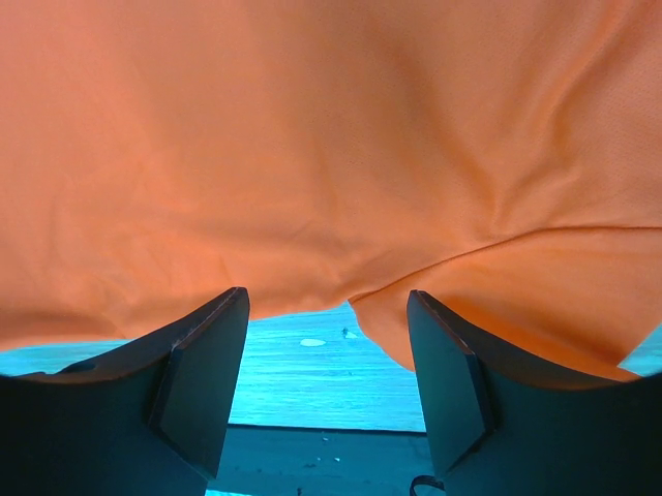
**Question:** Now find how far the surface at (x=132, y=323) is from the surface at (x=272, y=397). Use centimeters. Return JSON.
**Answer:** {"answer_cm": 13}

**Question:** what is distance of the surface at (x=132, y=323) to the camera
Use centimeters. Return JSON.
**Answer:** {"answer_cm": 32}

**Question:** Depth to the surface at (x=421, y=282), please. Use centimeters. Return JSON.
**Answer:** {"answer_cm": 23}

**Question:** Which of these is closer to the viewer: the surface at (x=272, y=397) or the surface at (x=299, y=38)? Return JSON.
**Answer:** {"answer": "surface at (x=299, y=38)"}

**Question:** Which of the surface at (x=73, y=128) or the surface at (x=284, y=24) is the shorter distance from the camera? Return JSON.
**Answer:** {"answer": "surface at (x=284, y=24)"}

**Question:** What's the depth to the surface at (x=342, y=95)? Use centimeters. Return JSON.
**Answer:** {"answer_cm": 18}

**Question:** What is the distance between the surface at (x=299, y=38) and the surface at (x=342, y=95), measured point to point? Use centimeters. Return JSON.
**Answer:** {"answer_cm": 3}

